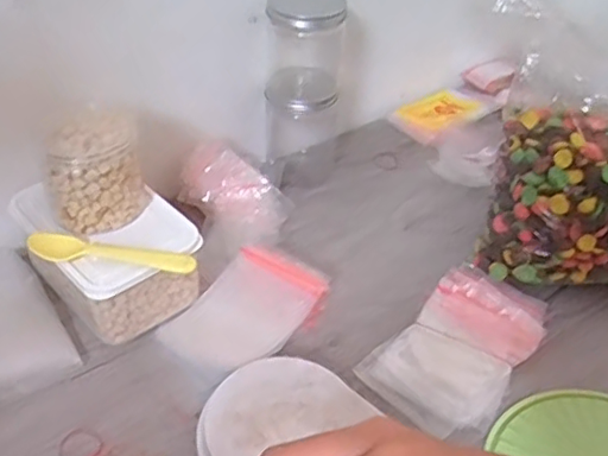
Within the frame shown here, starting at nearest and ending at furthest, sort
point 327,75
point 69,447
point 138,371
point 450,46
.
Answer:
point 69,447, point 138,371, point 327,75, point 450,46

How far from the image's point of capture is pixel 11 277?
2.385ft

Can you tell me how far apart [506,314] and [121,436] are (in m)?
0.402

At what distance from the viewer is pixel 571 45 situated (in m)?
0.730

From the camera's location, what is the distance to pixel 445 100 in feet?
3.482

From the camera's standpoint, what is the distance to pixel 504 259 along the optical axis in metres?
0.733

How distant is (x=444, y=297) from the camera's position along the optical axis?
732mm

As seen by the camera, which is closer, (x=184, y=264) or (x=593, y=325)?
(x=184, y=264)

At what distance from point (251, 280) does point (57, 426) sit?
23.8 cm

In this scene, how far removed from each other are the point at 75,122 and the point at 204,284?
0.224 m

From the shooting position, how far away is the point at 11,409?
0.610 meters

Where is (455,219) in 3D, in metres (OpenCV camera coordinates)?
(0.192, -0.011, 0.856)

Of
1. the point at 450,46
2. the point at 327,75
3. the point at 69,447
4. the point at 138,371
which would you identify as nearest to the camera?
the point at 69,447

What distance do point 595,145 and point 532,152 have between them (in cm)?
6.3

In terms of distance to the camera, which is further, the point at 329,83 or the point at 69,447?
the point at 329,83

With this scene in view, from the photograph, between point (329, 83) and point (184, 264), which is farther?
point (329, 83)

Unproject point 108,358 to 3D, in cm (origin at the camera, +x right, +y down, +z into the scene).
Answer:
(-19.4, 12.9, 66.6)

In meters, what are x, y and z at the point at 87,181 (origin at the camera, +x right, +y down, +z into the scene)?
(-0.204, -0.044, 0.632)

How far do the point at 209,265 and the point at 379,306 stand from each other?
7.88 inches

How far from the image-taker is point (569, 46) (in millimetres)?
734

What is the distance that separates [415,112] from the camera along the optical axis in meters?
0.981

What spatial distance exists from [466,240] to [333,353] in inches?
9.16

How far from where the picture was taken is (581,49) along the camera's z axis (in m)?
0.725
